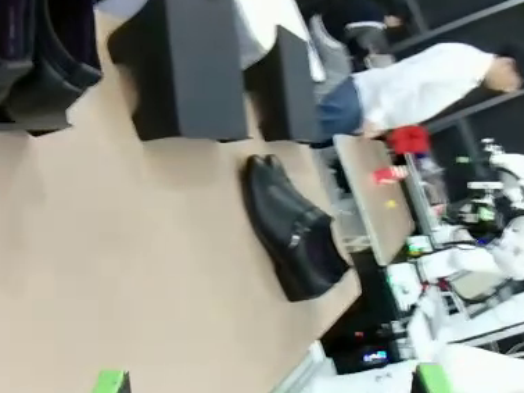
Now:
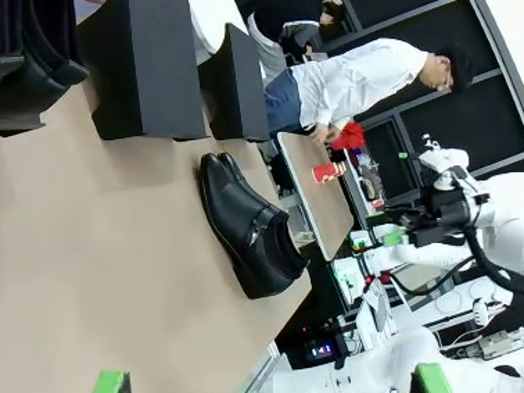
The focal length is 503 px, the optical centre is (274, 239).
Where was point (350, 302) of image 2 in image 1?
[403, 308]
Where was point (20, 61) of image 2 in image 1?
[28, 67]
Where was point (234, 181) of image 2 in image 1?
[278, 183]
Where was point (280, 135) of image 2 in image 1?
[337, 137]
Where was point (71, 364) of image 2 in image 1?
[91, 359]
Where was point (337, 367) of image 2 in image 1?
[380, 374]
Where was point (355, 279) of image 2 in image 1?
[410, 286]
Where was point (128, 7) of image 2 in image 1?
[166, 10]
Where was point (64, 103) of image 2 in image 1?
[98, 104]
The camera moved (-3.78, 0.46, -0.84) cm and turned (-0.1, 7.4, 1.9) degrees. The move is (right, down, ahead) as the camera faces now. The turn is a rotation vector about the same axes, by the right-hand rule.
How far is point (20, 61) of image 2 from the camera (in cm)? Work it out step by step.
Match in image 1: (28, 67)
Lens distortion: too large to triangulate
Depth by eye ≈ 25.9 cm
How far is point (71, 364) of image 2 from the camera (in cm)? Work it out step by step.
Match in image 1: (91, 359)
Lens distortion: too large to triangulate
Depth by eye ≈ 42.7 cm
